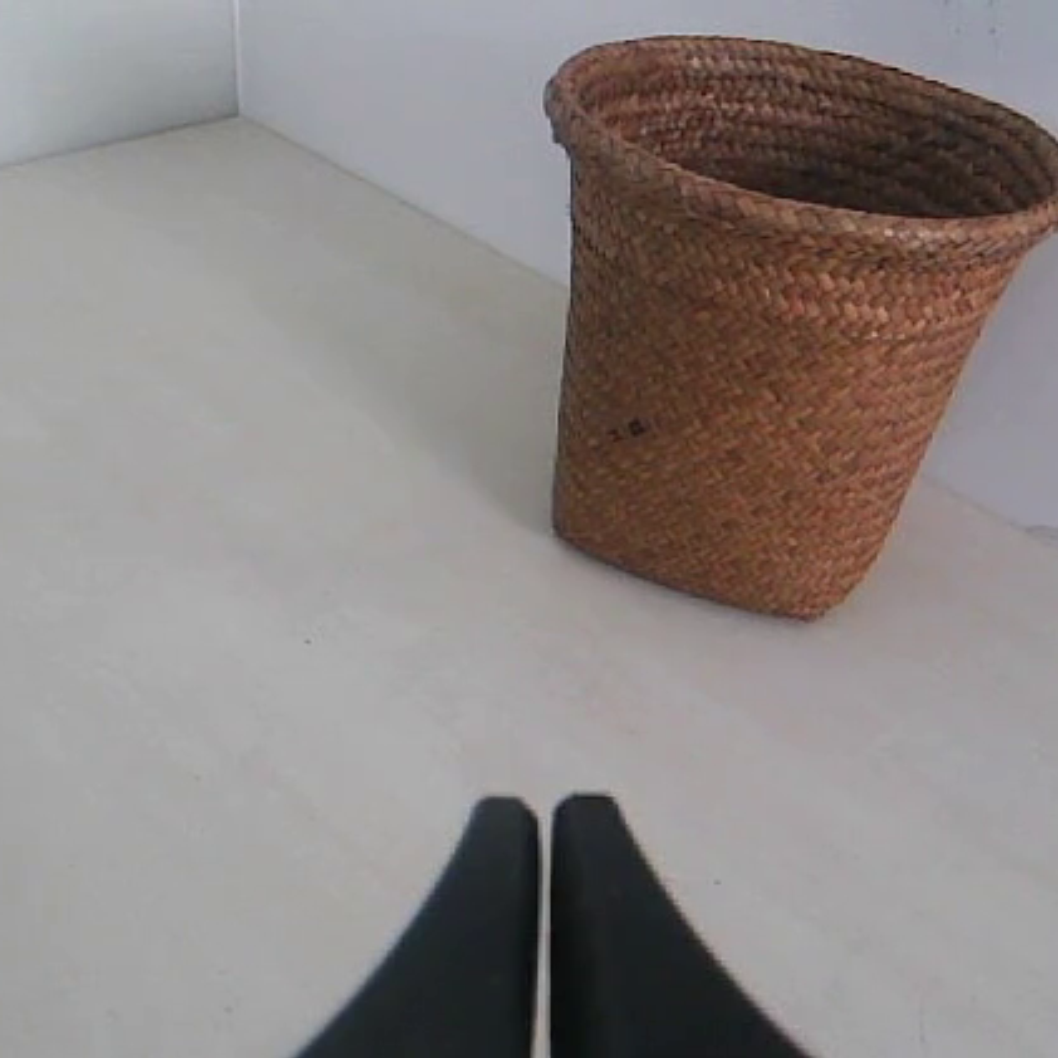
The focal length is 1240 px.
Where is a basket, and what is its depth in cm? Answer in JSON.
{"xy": [767, 378], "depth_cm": 56.1}
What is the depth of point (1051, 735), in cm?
62.0
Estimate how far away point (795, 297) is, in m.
0.531
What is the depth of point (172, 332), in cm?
83.2
